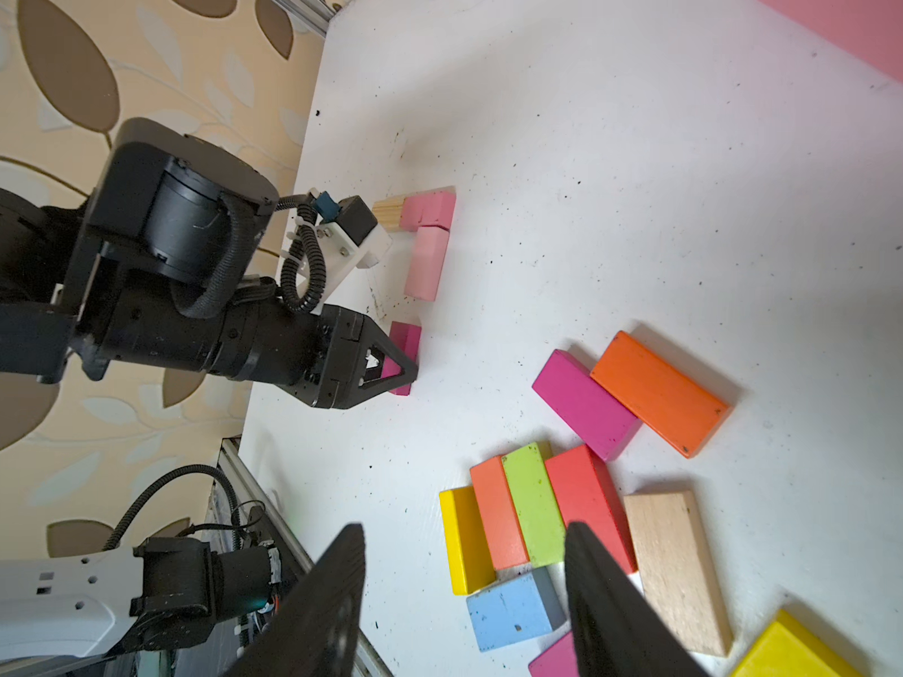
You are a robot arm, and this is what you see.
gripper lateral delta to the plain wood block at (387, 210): 0.08 metres to the left
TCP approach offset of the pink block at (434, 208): 0.28 metres
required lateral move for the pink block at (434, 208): left
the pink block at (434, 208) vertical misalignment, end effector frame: 0.03 metres up
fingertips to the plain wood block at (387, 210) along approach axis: 0.33 metres
